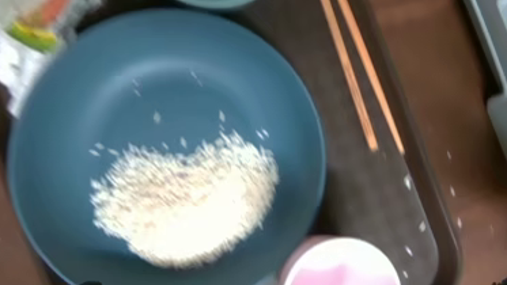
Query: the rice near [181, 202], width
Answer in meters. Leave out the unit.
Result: 0.085
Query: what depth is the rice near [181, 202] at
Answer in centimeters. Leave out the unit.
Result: 32.8
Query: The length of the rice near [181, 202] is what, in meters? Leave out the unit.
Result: 0.133
